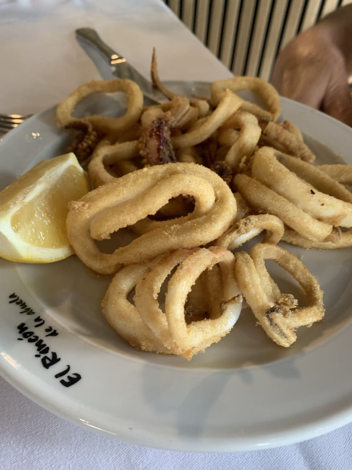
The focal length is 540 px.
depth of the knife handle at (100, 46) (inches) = 18.8
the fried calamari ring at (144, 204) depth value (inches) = 11.6
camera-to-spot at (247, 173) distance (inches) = 13.4
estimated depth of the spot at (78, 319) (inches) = 11.4
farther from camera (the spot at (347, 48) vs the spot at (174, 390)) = spot at (347, 48)
